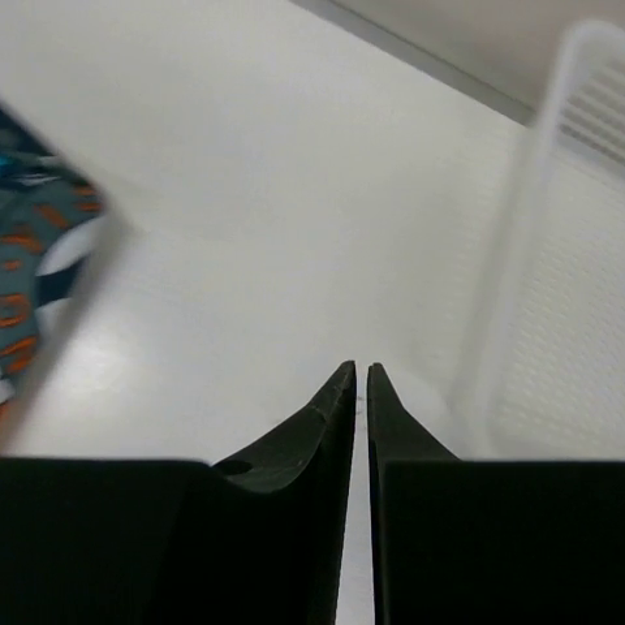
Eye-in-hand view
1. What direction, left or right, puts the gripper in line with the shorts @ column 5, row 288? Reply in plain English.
With respect to the fingers, the shorts @ column 5, row 288 is located on the left.
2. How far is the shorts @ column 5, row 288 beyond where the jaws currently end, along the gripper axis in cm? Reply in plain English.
Only counting the approach direction, the shorts @ column 5, row 288 is forward of the fingertip plane by 11.1 cm.
